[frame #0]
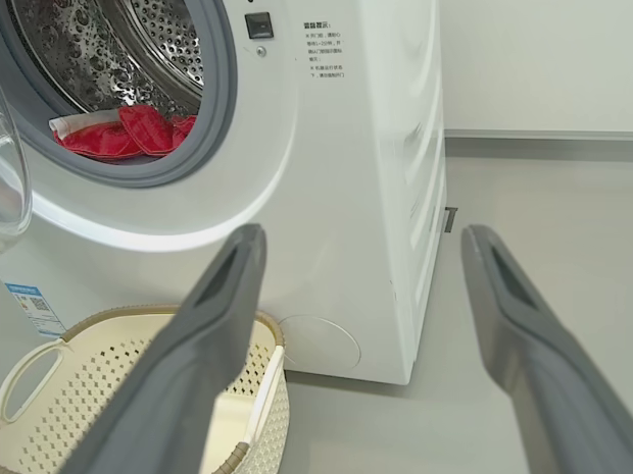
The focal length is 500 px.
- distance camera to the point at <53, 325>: 732 millimeters.
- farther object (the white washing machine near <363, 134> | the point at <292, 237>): The point at <292, 237>.
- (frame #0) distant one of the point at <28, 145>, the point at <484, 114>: The point at <484, 114>.
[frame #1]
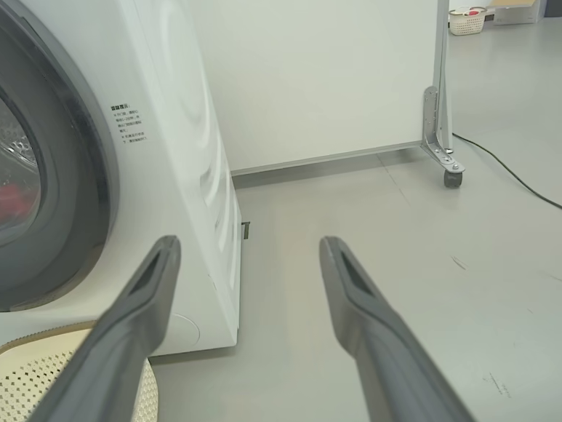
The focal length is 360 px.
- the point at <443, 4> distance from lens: 935 millimeters.
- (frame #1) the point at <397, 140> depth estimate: 1053 millimeters.
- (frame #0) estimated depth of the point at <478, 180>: 977 millimeters.
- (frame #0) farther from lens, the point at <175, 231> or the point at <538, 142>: The point at <538, 142>.
